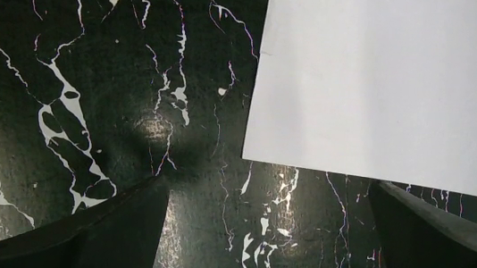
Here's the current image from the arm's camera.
How far does the sheet near x=388, y=80 sit to either side of the jaws? (Unit: inches) -> 4.3 right
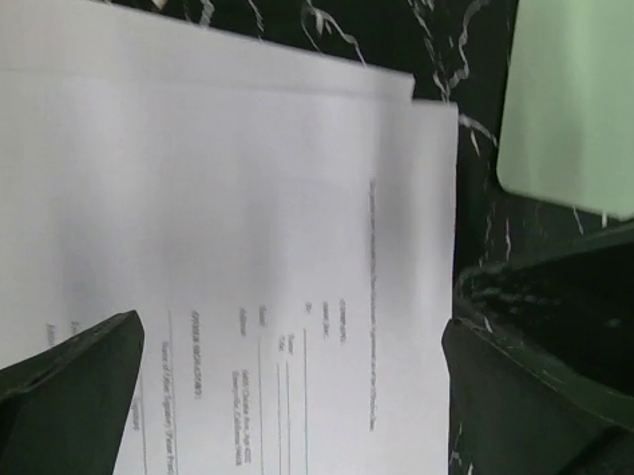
How far does the sheet near x=47, y=206 sit to either side of the jaws? (Unit: inches) -> 3.8 left
